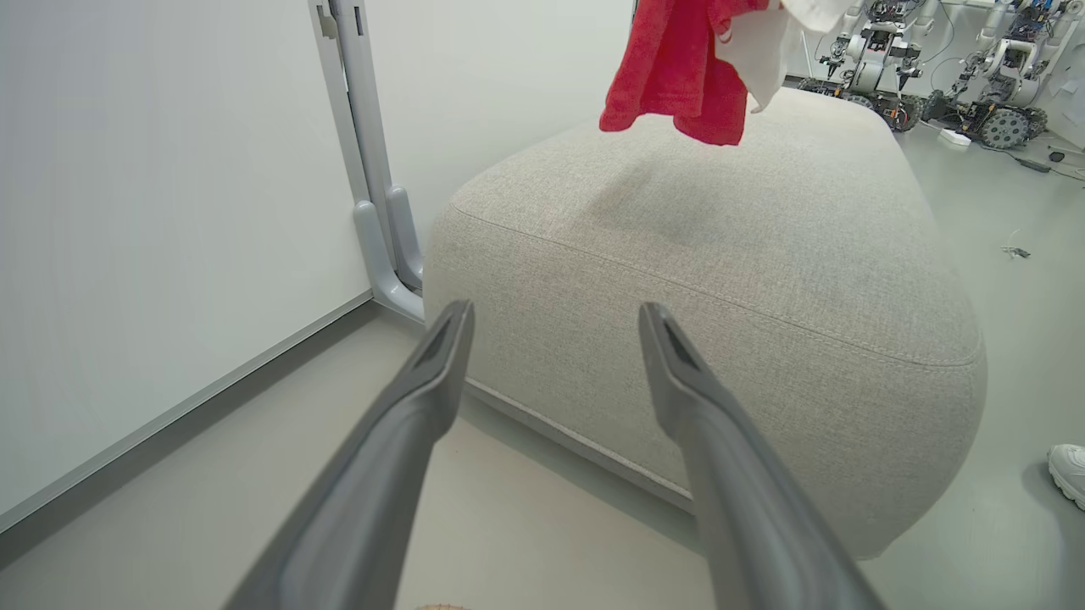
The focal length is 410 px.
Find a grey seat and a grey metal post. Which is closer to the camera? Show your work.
Grey seat: at (720, 237), depth ≈ 36.7 cm
Grey metal post: at (377, 193), depth ≈ 67.4 cm
Depths: 36.7 < 67.4
Closer: grey seat
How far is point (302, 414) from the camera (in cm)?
61.0
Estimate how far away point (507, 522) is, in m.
0.50
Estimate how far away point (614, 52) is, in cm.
111.4
